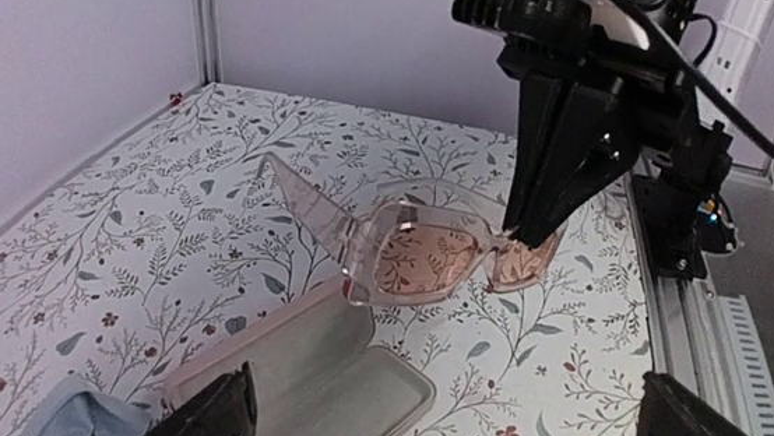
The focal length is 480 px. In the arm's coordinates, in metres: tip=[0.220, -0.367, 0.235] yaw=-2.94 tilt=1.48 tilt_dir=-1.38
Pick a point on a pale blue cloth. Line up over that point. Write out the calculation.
Pale blue cloth: pixel (76, 422)
Where the gripper would land: below the image
Offset right in the image ~ -0.246 m
Offset up in the image ~ 0.055 m
Image right, in the arm's axes = (cos(yaw), sin(yaw)) = (cos(-2.94), sin(-2.94)) = (-0.980, -0.200)
Image up, in the arm's axes = (-sin(yaw), cos(yaw)) = (0.200, -0.980)
Move = offset right * image right + offset up * image up = -0.246 * (-0.980, -0.200) + 0.055 * (0.200, -0.980) = (0.252, -0.005) m
Goal = tip + move = (0.220, -0.367) + (0.252, -0.005) = (0.472, -0.372) m
Distance to move = sqrt(0.252**2 + (-0.005)**2) = 0.252 m
Lined up already (within 0.02 m)? 0.252 >= 0.02, so no
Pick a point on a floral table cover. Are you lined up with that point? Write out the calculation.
Floral table cover: pixel (165, 248)
Where the gripper would land: below the image
Offset right in the image ~ -0.263 m
Offset up in the image ~ 0.268 m
Image right, in the arm's axes = (cos(yaw), sin(yaw)) = (cos(-2.94), sin(-2.94)) = (-0.980, -0.200)
Image up, in the arm's axes = (-sin(yaw), cos(yaw)) = (0.200, -0.980)
Move = offset right * image right + offset up * image up = -0.263 * (-0.980, -0.200) + 0.268 * (0.200, -0.980) = (0.311, -0.210) m
Goal = tip + move = (0.220, -0.367) + (0.311, -0.210) = (0.531, -0.577) m
Distance to move = sqrt(0.311**2 + (-0.210)**2) = 0.375 m
Lined up (within 0.02 m)? 0.375 >= 0.02, so no
